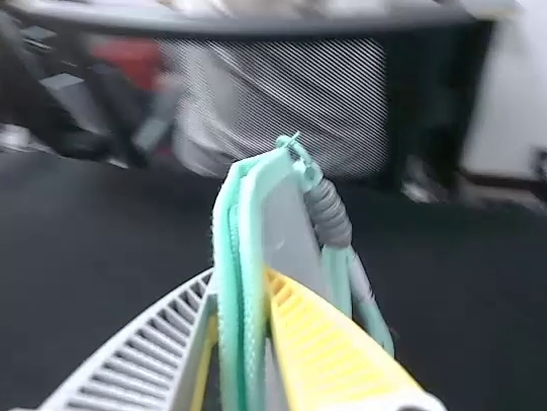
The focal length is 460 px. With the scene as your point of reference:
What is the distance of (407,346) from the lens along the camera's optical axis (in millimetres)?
371

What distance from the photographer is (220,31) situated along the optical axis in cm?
47.8

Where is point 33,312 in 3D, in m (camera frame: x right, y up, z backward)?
(-0.205, -0.091, -0.391)

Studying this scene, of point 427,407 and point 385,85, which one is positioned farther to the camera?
point 385,85

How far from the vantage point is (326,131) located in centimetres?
60.3

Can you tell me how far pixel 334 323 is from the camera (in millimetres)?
101

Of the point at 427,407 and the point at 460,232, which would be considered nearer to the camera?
the point at 427,407

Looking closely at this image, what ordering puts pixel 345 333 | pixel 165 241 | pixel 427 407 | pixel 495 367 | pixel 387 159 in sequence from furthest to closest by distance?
pixel 387 159, pixel 165 241, pixel 495 367, pixel 345 333, pixel 427 407

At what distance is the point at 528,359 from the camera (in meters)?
0.365

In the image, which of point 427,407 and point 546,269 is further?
point 546,269

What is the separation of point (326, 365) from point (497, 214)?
0.493m

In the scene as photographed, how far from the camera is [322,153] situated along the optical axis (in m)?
0.628

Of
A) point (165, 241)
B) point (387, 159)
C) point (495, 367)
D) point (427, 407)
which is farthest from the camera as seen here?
point (387, 159)

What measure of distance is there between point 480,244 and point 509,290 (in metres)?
0.063

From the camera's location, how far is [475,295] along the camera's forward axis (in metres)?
0.420

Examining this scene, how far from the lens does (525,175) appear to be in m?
1.457

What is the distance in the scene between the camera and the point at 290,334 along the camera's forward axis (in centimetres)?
10.0

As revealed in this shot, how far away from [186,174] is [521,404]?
0.418 metres

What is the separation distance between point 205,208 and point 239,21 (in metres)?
0.204

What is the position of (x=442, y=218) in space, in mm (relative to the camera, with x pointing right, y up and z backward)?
(185, -14, -513)

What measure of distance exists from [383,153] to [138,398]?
580 millimetres

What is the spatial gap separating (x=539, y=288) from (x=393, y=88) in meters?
0.266

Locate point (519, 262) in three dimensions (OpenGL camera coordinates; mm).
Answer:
(238, -55, -457)
